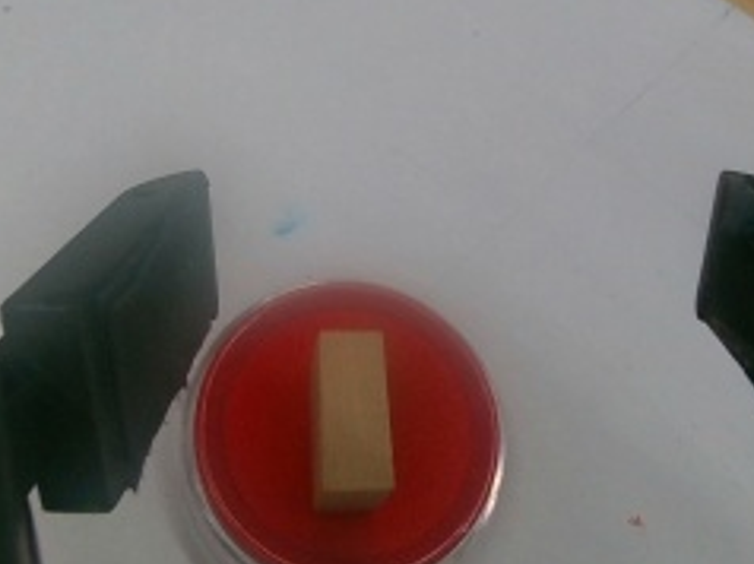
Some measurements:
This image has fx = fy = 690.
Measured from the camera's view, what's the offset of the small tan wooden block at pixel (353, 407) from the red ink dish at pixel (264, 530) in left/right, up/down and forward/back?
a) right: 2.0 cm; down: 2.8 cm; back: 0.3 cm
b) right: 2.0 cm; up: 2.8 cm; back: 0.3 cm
b

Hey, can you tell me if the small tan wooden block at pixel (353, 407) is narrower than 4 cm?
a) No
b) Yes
b

